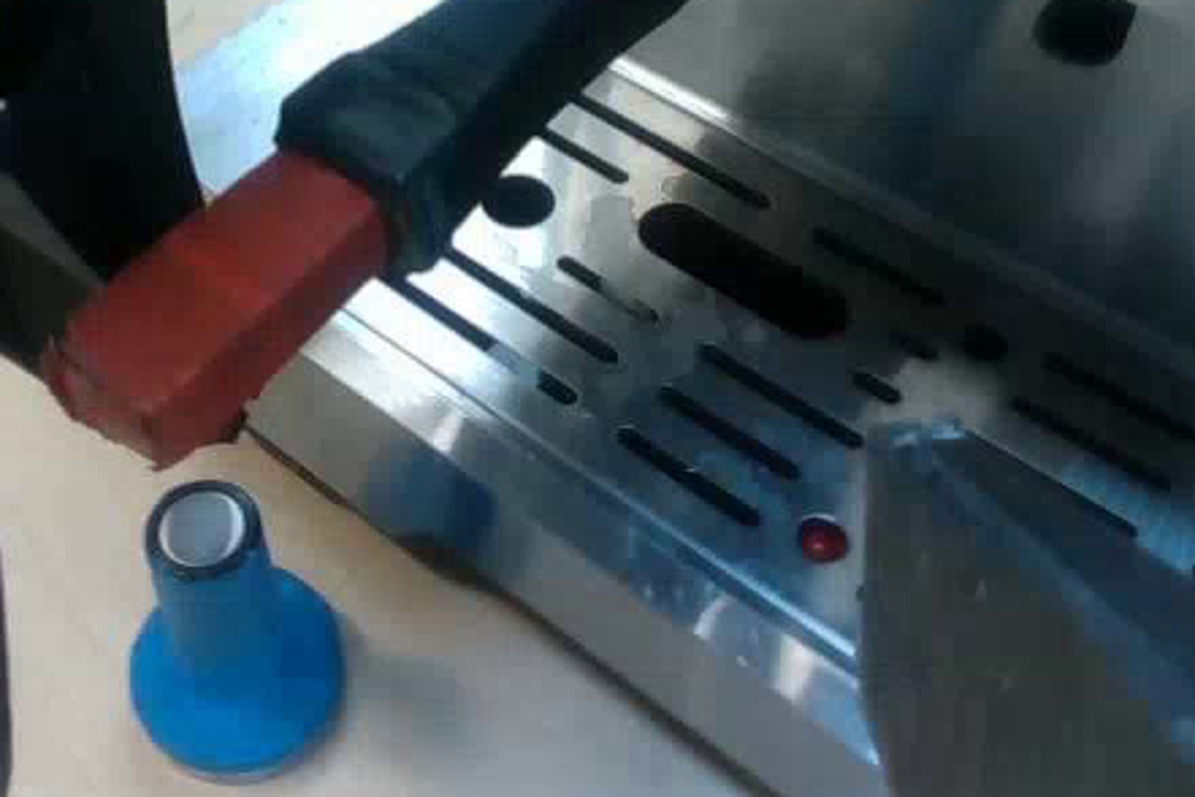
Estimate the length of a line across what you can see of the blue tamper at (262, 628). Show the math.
True size ≈ 4.7 cm
Opposite edges: (139, 628), (340, 628)
Size in pixels = 340 − 139 = 201 px
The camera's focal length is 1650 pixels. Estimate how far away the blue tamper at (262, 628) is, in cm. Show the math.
Depth = focal length × true size / size in pixels = 1650 × 4.7 / 201 = 38.6 cm
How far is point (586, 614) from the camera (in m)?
0.37
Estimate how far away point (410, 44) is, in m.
0.25
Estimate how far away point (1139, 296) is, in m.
0.38
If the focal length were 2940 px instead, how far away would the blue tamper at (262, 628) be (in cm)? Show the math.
Depth = focal length × true size / size in pixels = 2940 × 4.7 / 201 = 68.7 cm
